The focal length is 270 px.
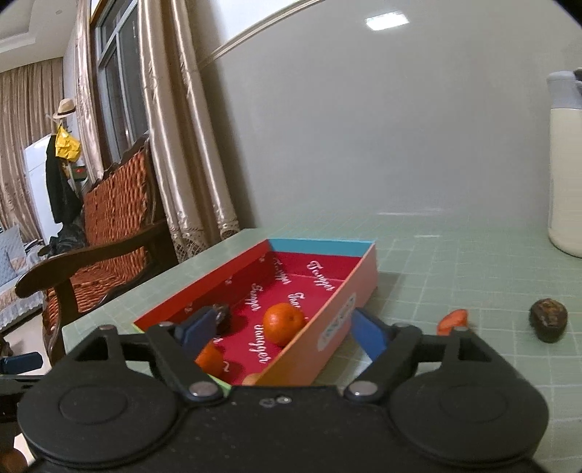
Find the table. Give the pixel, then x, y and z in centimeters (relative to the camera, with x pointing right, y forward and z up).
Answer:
(454, 254), at (25.5, 34.8, -1.1)

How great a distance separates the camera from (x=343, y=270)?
1.160 feet

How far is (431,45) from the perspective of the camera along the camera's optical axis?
33.9cm

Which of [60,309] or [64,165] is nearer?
[60,309]

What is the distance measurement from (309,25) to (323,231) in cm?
49.2

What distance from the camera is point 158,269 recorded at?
0.865 metres

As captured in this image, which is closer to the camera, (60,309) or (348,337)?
(348,337)

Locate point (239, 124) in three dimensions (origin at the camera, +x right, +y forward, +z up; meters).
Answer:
(-0.125, 0.703, 0.348)

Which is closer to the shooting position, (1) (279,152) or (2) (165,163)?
(1) (279,152)

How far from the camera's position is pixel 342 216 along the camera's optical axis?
0.616m

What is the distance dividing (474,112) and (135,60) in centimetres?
182.7

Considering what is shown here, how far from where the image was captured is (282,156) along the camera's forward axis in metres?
0.659

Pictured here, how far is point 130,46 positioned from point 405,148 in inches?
70.65

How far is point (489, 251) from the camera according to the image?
0.322 meters

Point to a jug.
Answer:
(565, 163)

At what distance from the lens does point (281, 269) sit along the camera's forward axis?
1.369 ft

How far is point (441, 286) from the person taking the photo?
0.943 ft

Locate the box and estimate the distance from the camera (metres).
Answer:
(338, 291), 0.230 metres

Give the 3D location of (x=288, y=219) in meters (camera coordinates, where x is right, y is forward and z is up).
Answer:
(0.012, 0.724, 0.075)

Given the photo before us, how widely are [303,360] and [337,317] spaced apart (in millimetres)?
58
